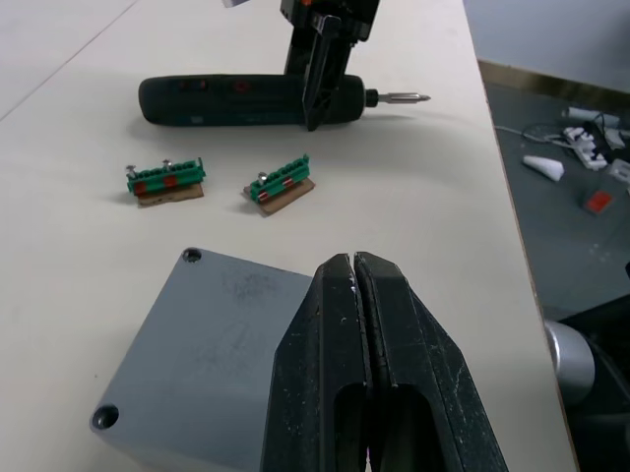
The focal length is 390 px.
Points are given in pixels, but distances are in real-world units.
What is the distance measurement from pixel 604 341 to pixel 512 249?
0.614 feet

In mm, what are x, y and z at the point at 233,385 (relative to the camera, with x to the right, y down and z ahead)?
(-27, 51, 130)

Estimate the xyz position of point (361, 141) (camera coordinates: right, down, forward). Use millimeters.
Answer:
(38, -74, 312)

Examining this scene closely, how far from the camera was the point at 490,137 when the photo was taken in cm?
34.8

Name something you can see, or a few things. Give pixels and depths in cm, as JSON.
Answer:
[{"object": "grey lid", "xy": [212, 344], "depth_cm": 13.8}]

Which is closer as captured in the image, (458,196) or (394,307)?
(394,307)

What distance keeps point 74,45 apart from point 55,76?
5.5cm

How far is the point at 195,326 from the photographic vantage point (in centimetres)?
14.2

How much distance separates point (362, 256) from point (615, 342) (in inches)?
15.28

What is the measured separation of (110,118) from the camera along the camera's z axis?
0.29 meters

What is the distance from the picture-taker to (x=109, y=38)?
1.213 feet

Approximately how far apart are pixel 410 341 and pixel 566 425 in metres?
0.18

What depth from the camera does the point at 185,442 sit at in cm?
11.8

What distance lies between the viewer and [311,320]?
6.9 centimetres

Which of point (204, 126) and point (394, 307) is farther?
point (204, 126)

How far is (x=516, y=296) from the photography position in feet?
0.78

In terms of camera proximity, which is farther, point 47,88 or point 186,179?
point 47,88

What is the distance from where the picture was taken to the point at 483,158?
1.069ft
